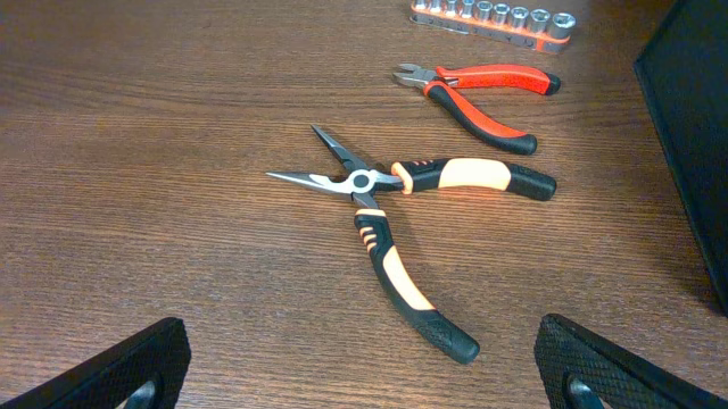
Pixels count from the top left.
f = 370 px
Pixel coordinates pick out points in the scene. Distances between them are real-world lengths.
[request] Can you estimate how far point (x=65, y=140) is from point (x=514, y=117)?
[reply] About 32.0 cm.
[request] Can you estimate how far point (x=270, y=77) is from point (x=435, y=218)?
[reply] About 16.9 cm.
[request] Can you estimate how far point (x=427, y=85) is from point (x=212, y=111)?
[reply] About 15.6 cm.
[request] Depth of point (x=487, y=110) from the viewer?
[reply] About 25.0 cm.
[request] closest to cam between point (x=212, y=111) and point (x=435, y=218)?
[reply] Point (x=435, y=218).
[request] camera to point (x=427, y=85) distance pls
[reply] About 25.3 cm.
